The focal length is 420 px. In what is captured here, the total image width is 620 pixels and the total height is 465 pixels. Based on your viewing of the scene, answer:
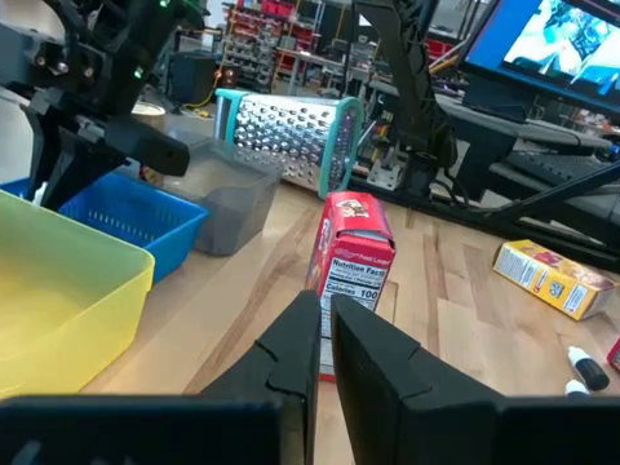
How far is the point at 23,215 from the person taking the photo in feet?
1.067

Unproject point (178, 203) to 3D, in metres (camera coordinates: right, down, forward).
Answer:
(-0.131, -0.029, 0.412)

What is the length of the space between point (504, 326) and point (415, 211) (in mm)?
295

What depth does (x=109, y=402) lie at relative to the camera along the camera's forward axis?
0.034 m

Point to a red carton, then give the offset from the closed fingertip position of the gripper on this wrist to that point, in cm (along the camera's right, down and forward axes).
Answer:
(353,264), offset (2.4, 0.1, 16.8)

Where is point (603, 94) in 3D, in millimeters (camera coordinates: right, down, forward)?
(820, -385, 1207)

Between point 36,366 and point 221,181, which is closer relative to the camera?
point 36,366

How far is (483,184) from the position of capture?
1056 mm

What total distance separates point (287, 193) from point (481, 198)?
588 mm

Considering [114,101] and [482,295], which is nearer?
[114,101]

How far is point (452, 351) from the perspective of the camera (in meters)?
0.428

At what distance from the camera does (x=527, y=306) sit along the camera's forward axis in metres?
0.549

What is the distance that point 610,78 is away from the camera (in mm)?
1178

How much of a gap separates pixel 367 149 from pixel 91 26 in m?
0.572

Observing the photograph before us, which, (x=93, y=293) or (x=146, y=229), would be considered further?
(x=146, y=229)

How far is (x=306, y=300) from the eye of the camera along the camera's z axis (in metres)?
0.101

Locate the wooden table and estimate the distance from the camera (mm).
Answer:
(454, 337), 451 mm

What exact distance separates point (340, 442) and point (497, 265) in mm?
415

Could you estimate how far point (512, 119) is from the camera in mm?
1173
